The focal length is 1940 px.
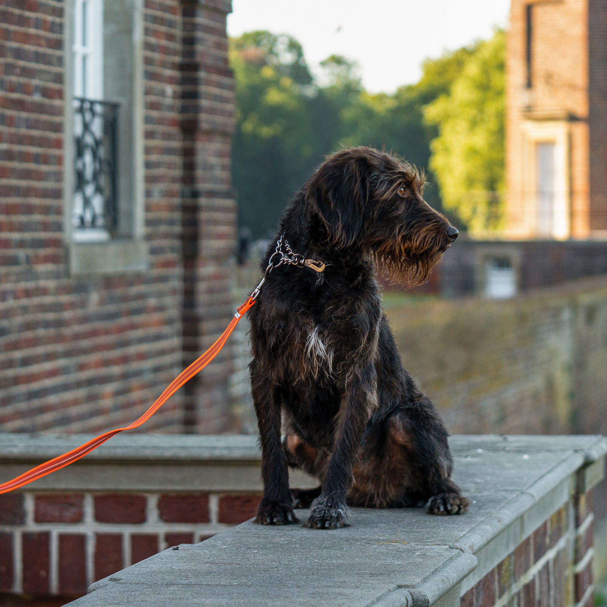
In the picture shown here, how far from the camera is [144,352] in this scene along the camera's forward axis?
1408 centimetres

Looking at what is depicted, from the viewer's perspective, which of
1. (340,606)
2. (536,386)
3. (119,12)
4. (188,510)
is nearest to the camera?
(340,606)

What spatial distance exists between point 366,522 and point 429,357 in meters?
14.8

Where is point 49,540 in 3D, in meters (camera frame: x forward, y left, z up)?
(7.31, 0.96, -0.89)

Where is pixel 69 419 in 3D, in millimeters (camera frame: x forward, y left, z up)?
(12367, 1495, -743)

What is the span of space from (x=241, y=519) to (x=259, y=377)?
3.93ft

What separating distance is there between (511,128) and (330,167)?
6146 centimetres

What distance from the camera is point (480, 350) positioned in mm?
24135

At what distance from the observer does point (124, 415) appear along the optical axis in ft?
44.5

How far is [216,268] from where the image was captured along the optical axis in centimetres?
1555

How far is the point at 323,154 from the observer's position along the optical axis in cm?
727

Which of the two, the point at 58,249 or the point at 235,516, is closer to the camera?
the point at 235,516

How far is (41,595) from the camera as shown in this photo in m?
7.35

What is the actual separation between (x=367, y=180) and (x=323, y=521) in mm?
1101

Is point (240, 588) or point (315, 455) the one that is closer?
point (240, 588)

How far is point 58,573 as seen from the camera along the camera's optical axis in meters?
7.28

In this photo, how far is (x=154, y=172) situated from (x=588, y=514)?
652 cm

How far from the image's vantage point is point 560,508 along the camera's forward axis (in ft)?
24.9

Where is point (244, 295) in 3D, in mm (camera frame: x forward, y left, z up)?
(18477, 563, 74)

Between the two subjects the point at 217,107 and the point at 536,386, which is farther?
the point at 536,386

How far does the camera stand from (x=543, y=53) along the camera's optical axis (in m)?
63.7

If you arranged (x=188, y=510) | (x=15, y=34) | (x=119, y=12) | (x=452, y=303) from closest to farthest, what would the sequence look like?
(x=188, y=510) → (x=15, y=34) → (x=119, y=12) → (x=452, y=303)

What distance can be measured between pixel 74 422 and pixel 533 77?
53.6 m
